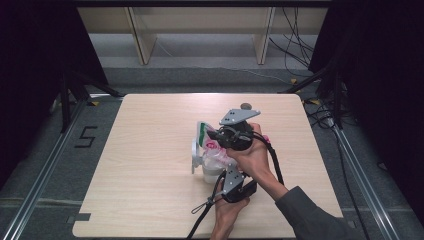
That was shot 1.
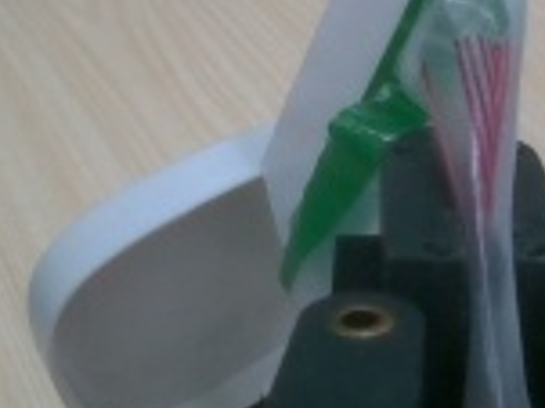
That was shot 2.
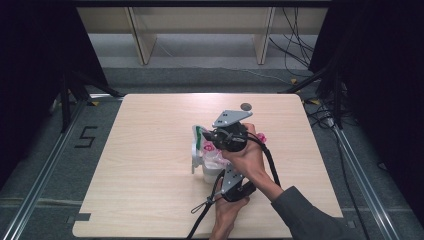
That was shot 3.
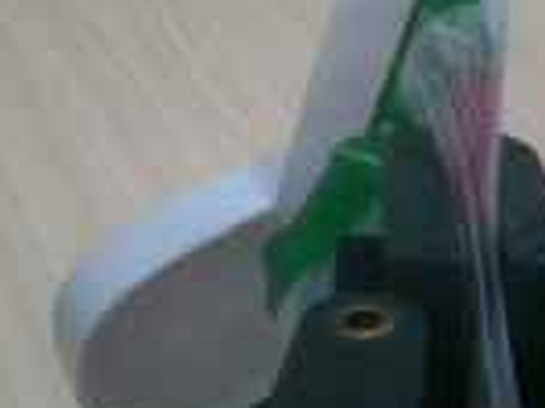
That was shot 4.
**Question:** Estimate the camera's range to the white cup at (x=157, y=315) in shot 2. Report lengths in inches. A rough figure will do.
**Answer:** around 6 inches

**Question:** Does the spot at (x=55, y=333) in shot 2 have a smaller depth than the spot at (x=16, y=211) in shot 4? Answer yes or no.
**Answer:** yes

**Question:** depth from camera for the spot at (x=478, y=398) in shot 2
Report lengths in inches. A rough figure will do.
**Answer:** around 3 inches

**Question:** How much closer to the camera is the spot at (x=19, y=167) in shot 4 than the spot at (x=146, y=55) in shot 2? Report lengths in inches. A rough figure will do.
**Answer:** 2 inches

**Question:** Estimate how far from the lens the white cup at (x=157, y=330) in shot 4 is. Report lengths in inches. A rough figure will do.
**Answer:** around 6 inches

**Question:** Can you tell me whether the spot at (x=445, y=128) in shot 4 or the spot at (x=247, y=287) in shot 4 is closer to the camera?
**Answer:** the spot at (x=445, y=128) in shot 4

